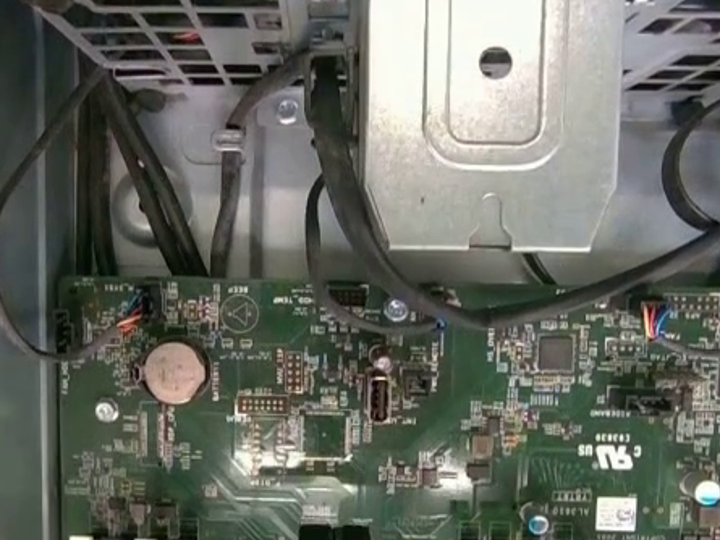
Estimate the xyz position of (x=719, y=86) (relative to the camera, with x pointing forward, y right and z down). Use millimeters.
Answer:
(212, 111, -57)

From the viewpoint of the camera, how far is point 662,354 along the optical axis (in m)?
0.21

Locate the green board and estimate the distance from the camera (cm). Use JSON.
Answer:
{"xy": [317, 442], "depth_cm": 20.8}

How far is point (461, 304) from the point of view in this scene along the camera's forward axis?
208 millimetres

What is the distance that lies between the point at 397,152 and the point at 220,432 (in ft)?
0.40

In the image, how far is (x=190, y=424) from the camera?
0.673ft

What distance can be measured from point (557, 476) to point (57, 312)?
17.0 centimetres

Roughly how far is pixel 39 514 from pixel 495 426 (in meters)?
0.15

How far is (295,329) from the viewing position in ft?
0.68

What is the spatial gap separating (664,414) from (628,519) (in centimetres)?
3.7

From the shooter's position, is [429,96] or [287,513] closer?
[429,96]

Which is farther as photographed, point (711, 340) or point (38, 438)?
point (711, 340)

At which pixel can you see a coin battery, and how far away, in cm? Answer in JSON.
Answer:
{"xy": [173, 372], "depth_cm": 19.8}

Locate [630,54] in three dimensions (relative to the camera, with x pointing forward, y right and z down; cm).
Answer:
(18.0, 7.1, -5.7)

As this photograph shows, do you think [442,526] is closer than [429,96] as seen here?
No

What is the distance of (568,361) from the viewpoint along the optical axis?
213mm

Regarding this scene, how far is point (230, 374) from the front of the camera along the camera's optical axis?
0.675 feet

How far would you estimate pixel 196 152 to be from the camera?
0.728ft

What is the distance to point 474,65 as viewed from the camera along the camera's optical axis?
126mm
